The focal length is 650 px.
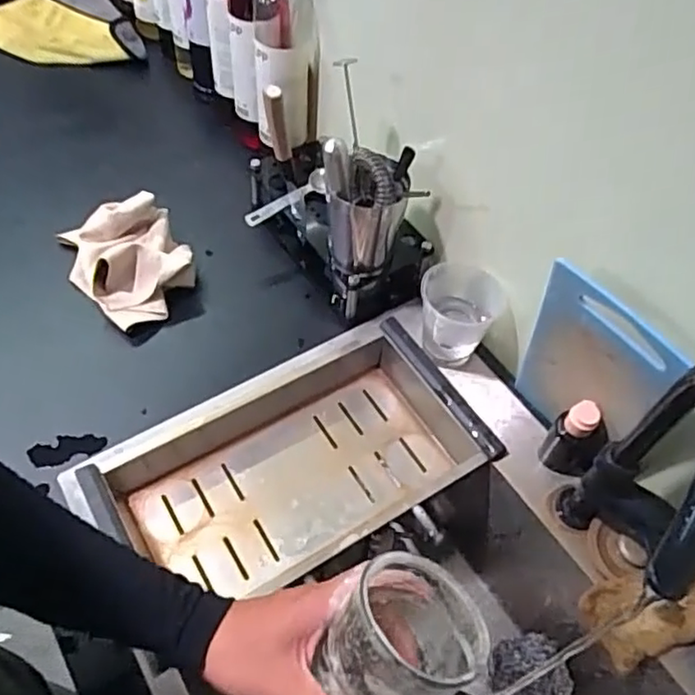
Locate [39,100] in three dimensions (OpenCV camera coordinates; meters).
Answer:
(-0.482, -0.387, 1.013)

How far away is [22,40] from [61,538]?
3.035ft

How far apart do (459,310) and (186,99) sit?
23.13 inches

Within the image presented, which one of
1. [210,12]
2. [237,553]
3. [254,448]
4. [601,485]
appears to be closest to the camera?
[601,485]

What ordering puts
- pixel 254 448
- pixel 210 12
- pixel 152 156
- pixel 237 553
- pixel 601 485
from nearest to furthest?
1. pixel 601 485
2. pixel 237 553
3. pixel 254 448
4. pixel 210 12
5. pixel 152 156

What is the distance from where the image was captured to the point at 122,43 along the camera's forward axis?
3.377ft

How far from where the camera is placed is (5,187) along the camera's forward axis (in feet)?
2.813

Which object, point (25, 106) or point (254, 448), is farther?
point (25, 106)

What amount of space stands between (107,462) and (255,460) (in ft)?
0.507

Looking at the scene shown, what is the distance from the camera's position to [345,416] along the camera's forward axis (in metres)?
0.747

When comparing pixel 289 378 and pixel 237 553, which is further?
pixel 289 378

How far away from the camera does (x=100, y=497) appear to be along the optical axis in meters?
0.623

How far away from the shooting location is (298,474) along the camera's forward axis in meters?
0.706

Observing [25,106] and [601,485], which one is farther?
[25,106]

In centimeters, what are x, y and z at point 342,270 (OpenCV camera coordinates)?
(-0.6, -8.8, 74.0)

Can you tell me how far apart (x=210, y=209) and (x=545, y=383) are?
0.484m

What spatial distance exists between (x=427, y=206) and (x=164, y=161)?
419mm

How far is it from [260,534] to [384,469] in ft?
0.492

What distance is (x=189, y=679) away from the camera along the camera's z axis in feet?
1.756

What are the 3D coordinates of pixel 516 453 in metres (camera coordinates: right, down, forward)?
(0.179, 0.113, 0.684)

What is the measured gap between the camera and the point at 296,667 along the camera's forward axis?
1.323 ft

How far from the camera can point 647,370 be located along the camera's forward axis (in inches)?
19.97

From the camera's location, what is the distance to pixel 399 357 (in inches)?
29.54
